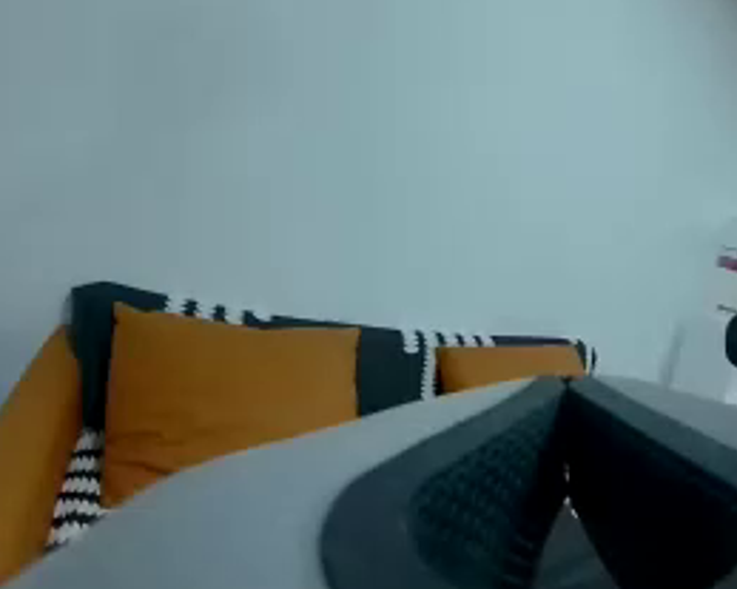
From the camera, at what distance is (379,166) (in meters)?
1.112

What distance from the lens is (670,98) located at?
1285mm

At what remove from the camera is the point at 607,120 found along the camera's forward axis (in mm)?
1244

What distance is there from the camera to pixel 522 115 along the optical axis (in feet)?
3.806

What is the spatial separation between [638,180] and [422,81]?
95.8 centimetres

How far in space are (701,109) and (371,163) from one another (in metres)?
1.501

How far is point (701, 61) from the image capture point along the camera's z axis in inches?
49.81

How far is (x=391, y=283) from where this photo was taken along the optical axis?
1231 millimetres

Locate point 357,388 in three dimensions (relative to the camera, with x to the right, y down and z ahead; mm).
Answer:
(-30, 218, 1080)

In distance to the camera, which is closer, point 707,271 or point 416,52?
point 416,52

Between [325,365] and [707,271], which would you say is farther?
[707,271]

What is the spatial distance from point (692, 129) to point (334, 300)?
1.599 metres

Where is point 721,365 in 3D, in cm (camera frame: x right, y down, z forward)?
(147.8, 42.2, 150.1)

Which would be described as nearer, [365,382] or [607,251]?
[365,382]

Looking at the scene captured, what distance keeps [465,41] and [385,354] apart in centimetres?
88.6

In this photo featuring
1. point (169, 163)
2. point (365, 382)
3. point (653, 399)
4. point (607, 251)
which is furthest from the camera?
point (607, 251)

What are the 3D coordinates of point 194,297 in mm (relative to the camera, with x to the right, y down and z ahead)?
(-412, 17, 1109)

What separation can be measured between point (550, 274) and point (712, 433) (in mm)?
1424

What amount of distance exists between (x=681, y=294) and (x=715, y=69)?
112.6 centimetres

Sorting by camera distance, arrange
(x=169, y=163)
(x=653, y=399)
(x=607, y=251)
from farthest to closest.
(x=607, y=251), (x=169, y=163), (x=653, y=399)

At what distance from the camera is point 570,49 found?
3.666 feet

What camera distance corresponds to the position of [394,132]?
109.0 cm

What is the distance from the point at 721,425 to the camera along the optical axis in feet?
0.214
